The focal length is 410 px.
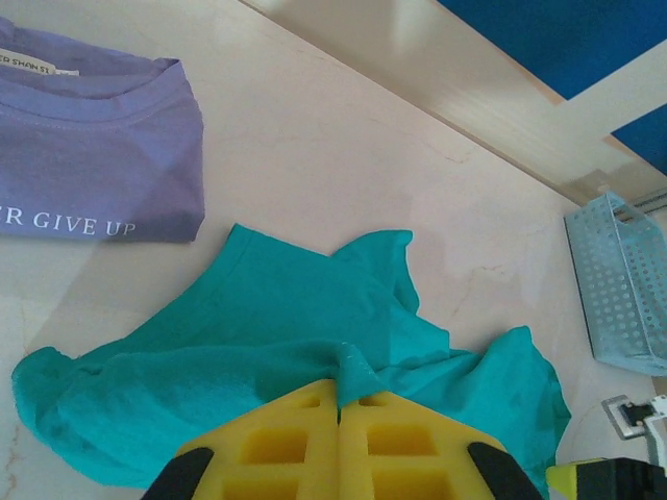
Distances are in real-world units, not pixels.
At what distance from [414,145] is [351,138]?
0.371 ft

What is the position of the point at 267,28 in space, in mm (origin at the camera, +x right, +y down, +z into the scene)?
(-80, -265, 489)

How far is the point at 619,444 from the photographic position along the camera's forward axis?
60.2 cm

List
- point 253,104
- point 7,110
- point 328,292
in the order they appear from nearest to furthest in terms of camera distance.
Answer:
point 7,110 < point 328,292 < point 253,104

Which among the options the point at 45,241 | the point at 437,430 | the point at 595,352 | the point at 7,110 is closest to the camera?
the point at 437,430

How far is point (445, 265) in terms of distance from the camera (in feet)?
1.712

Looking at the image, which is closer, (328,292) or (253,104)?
(328,292)

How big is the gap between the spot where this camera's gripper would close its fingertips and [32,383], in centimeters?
22.4

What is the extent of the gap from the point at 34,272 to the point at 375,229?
32.2 centimetres

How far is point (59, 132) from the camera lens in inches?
11.00

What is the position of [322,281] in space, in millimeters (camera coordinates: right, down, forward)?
(-11, 30, 387)

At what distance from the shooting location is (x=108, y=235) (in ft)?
0.963

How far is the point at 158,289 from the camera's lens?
31.9 cm

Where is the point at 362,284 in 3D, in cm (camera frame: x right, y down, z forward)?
(2.8, 3.5, 40.6)

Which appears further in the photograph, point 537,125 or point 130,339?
point 537,125

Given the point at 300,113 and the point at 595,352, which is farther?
the point at 595,352

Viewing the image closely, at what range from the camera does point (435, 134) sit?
0.611 metres

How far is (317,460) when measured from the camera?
61 millimetres

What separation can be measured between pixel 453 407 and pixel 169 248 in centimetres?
30.5

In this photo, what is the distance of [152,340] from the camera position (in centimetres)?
29.1

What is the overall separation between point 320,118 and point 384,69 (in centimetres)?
14.9

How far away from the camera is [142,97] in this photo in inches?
12.59

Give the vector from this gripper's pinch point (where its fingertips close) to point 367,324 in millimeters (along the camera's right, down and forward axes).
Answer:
(30, 36, 295)

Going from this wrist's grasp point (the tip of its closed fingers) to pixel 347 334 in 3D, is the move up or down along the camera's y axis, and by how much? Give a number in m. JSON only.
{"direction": "down", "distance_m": 0.043}

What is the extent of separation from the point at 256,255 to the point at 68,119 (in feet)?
0.560

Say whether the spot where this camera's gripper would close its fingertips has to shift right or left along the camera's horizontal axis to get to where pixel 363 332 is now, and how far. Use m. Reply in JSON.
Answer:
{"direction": "right", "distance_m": 0.025}
